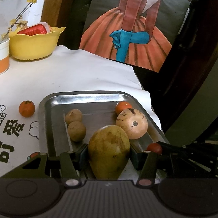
> Give me the depth of the mango at x=109, y=149. I need it in inches.
4.7 inches
> What's the depth to the metal tray at x=47, y=117, in inches?
7.4 inches
> i need the depth for the surface at x=201, y=122
I need it in inches.
23.0 inches
> Quick one: depth of the surface at x=160, y=24, in inches?
24.3 inches
